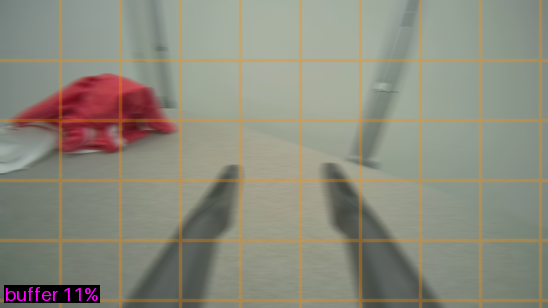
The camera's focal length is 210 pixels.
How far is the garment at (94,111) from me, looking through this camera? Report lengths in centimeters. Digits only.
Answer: 33.9
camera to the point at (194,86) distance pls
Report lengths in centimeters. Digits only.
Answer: 93.3
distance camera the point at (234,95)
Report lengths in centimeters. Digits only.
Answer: 85.0
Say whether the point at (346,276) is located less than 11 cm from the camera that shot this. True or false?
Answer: false
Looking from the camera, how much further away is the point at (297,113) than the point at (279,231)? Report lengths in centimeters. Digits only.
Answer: 50.2
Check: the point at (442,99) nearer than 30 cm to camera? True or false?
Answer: false
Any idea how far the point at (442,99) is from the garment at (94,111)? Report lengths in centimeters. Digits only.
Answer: 76.6
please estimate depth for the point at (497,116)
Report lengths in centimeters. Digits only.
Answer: 50.0
